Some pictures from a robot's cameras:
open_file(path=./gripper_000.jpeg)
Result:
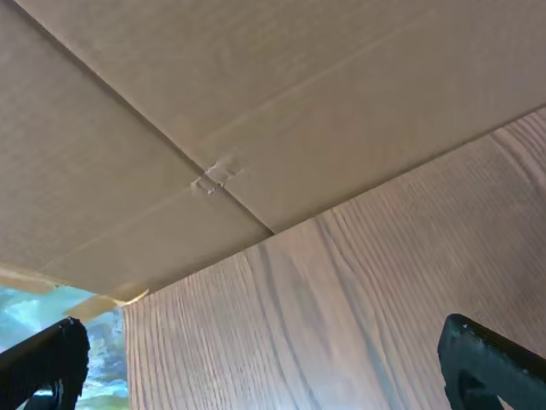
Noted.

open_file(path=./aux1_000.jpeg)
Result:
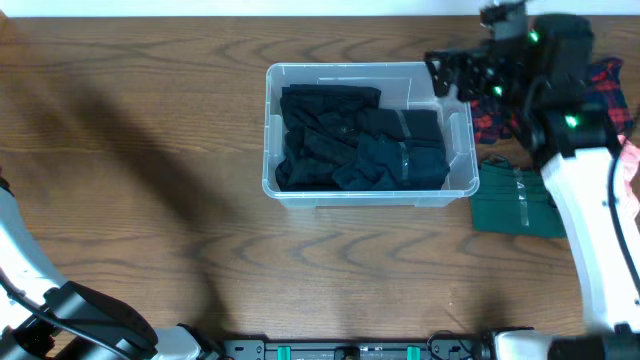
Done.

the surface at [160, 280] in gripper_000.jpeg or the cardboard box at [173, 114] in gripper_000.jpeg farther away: The surface at [160, 280] in gripper_000.jpeg
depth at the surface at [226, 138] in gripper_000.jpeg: 11.3 inches
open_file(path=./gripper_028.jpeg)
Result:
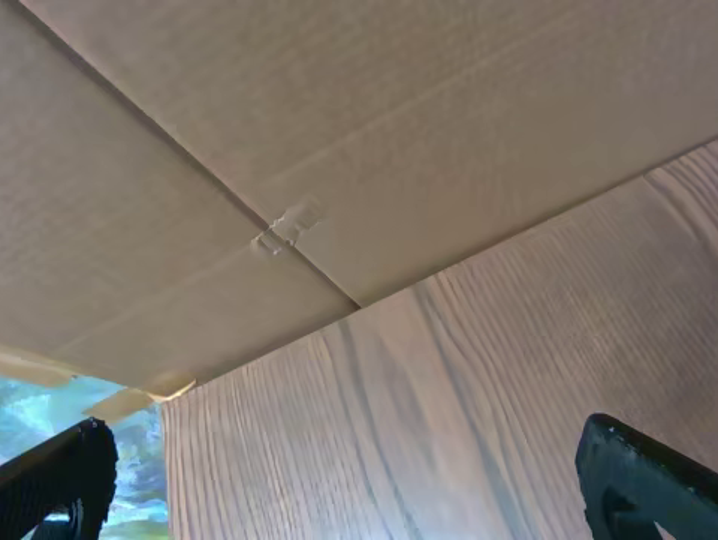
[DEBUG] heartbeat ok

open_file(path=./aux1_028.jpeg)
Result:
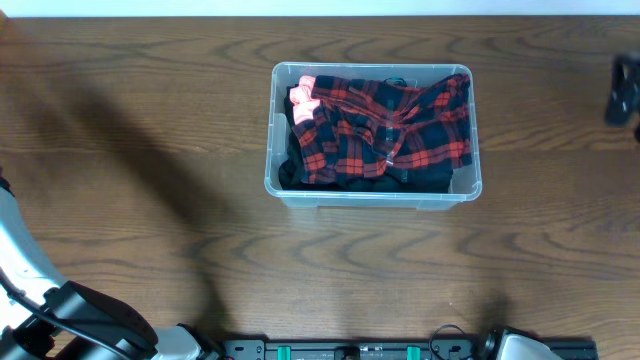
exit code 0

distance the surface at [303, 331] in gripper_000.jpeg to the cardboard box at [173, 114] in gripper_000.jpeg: 9.2 inches
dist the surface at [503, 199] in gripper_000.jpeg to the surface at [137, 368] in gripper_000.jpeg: 16.2 inches
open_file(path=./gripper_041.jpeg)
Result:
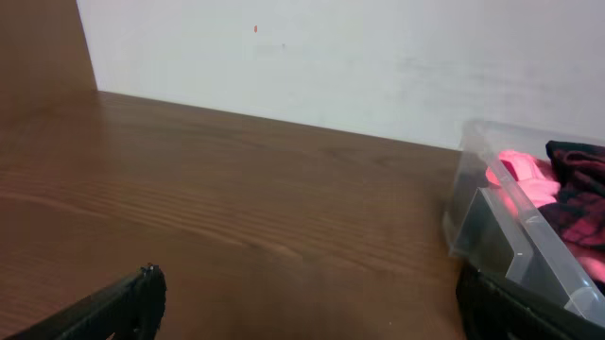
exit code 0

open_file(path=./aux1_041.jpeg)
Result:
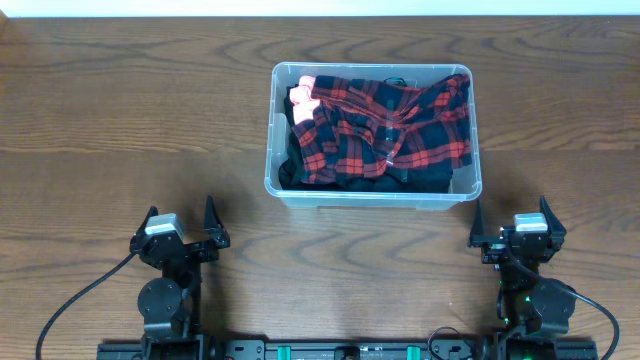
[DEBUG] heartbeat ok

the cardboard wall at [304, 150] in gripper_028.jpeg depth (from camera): 9.7 inches
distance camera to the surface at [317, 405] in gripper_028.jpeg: 15.0 inches
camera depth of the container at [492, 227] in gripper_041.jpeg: 10.0 inches
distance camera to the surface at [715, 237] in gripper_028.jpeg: 13.1 inches
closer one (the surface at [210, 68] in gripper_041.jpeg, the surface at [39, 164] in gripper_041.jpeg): The surface at [39, 164] in gripper_041.jpeg
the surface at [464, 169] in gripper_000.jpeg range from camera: 14.5 inches
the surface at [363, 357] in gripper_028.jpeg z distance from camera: 15.2 inches
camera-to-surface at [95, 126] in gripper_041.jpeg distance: 20.5 inches
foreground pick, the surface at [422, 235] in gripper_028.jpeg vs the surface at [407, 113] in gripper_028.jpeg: The surface at [407, 113] in gripper_028.jpeg
